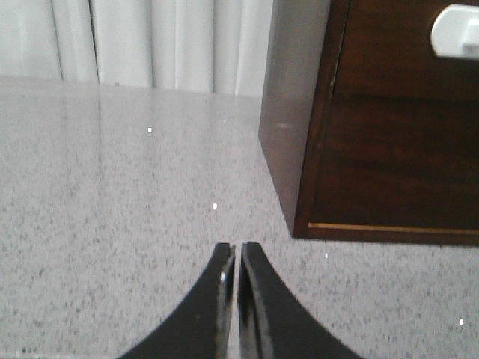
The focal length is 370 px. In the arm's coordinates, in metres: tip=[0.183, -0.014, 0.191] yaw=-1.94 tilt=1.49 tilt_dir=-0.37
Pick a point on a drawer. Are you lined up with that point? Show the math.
Drawer: pixel (388, 60)
Going straight down, the gripper lands: below the image
Error right in the image ≈ 0.096 m
Error up in the image ≈ 0.157 m
Image right, in the arm's axes = (cos(yaw), sin(yaw)) = (cos(-1.94), sin(-1.94)) = (-0.361, -0.933)
Image up, in the arm's axes = (-sin(yaw), cos(yaw)) = (0.933, -0.361)
Move = error right * image right + error up * image up = 0.096 * (-0.361, -0.933) + 0.157 * (0.933, -0.361) = (0.112, -0.146) m
Goal = tip + move = (0.183, -0.014) + (0.112, -0.146) = (0.295, -0.160) m
Distance to move = sqrt(0.112^2 + (-0.146)^2) = 0.184 m
Lined up (within 0.02 m)? 0.184 >= 0.02, so no
